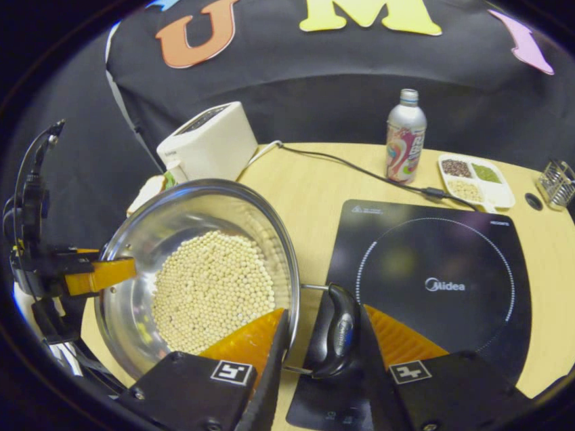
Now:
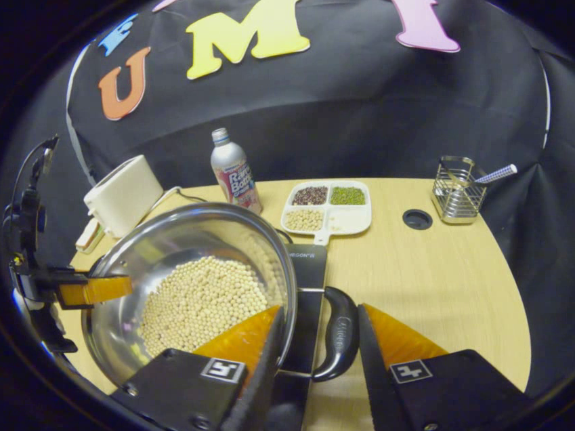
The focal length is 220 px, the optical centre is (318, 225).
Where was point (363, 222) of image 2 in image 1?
[509, 199]
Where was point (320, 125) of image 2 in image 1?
[446, 103]
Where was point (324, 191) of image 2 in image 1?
[465, 166]
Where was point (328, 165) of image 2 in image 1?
[445, 140]
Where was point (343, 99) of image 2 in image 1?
[468, 86]
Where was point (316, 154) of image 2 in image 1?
[437, 127]
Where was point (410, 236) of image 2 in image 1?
[533, 214]
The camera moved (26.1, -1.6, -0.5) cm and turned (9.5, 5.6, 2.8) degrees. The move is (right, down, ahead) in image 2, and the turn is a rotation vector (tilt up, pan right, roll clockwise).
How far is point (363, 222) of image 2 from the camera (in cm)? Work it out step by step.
Same point in image 1: (509, 199)
Lens distortion: too large to triangulate
Estimated depth ≈ 34.5 cm
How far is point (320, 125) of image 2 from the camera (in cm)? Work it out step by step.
Same point in image 1: (446, 103)
Lens distortion: too large to triangulate
Estimated depth ≈ 48.5 cm
